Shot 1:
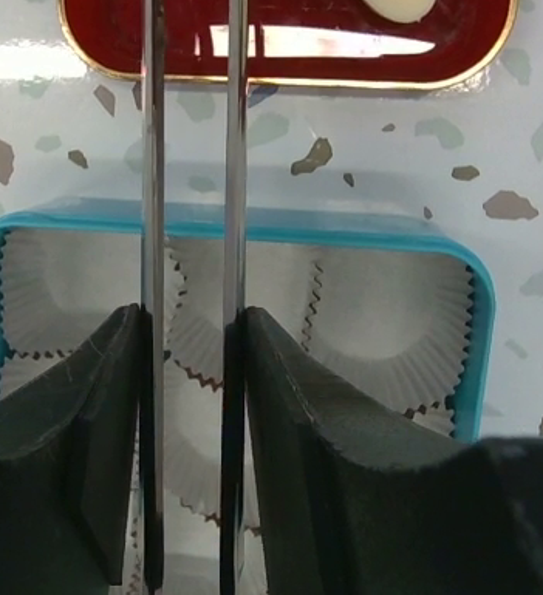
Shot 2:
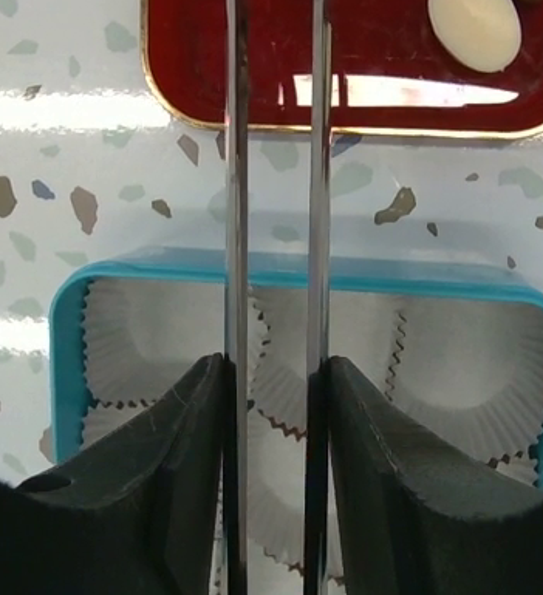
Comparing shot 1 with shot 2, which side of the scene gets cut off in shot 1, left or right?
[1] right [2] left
2
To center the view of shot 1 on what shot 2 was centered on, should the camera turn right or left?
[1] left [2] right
1
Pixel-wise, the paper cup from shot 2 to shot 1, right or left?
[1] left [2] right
1
